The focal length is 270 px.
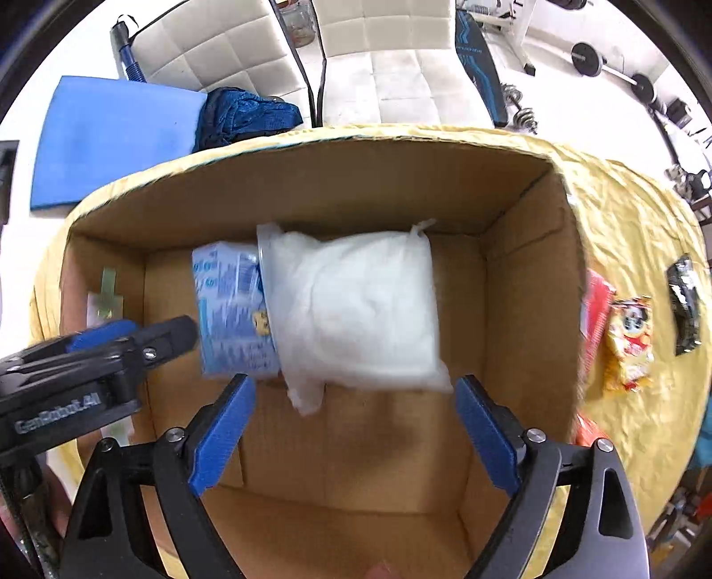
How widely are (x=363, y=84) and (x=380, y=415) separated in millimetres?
724

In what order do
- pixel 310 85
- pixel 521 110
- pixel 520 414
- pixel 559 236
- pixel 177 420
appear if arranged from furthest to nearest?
pixel 521 110, pixel 310 85, pixel 177 420, pixel 520 414, pixel 559 236

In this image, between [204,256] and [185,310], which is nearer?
[204,256]

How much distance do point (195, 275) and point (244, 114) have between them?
1.830ft

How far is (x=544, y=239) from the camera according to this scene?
104 millimetres

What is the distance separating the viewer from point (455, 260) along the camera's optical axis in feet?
0.595

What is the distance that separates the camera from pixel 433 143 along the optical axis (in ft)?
0.280

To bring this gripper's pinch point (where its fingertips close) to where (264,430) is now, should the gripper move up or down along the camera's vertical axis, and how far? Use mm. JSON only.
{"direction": "down", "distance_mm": 68}

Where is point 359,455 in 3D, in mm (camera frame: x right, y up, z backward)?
(5, -119, -188)

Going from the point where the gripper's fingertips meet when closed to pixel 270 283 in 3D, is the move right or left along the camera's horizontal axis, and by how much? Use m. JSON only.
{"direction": "left", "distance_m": 0.051}

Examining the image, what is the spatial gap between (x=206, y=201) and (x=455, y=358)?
0.186 meters

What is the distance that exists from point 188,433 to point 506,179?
0.518 ft

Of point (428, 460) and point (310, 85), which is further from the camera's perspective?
point (310, 85)

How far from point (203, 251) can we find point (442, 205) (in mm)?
156

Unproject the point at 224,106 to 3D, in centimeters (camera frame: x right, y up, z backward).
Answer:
(-30.9, 47.0, -47.9)

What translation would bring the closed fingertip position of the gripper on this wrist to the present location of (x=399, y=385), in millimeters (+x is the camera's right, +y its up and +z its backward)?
(22, -6, -6)

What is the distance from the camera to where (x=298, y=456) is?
19.5 centimetres

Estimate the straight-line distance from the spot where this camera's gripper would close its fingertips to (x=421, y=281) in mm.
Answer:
57

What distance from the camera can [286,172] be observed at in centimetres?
10.8

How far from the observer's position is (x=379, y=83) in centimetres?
53.2

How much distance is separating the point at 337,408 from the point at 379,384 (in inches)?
2.82

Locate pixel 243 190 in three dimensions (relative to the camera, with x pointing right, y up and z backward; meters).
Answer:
(-0.055, 0.056, -0.121)

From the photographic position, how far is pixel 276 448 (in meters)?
0.197

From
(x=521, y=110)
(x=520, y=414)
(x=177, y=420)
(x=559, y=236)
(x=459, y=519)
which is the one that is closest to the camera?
(x=559, y=236)

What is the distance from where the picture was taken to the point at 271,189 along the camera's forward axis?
0.402 ft

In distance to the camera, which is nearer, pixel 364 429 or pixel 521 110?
pixel 364 429

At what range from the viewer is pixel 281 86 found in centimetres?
53.3
